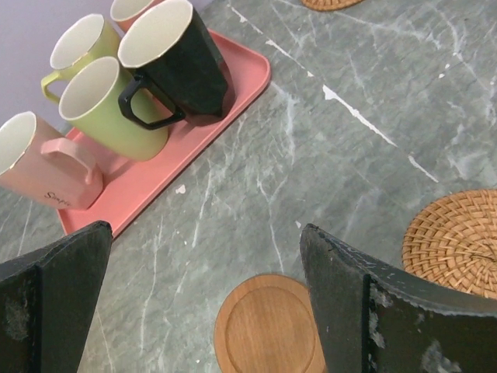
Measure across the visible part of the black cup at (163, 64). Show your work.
Real size: about 9.6 cm
Opposite edges: (125, 68), (224, 59)
Apparent size = sqrt((224 - 125)^2 + (68 - 59)^2) = 99 px
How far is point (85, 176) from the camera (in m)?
0.376
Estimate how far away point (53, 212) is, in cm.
44.9
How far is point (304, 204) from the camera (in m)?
0.285
